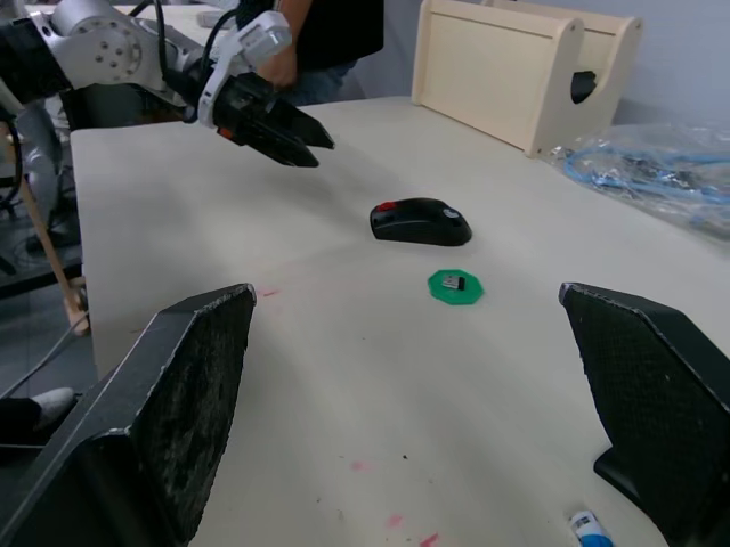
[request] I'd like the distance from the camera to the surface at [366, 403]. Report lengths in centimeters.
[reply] Depth: 28.5 cm.
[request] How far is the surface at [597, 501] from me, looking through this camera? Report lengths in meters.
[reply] Estimated at 0.237 m.
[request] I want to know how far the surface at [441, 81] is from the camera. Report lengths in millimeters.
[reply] The surface at [441, 81] sits about 826 mm away.
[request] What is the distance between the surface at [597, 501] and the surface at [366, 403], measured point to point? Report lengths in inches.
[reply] Just about 5.5 in.
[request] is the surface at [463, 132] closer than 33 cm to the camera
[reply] no
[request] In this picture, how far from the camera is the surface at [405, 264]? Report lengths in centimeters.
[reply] Close to 41.8 cm.
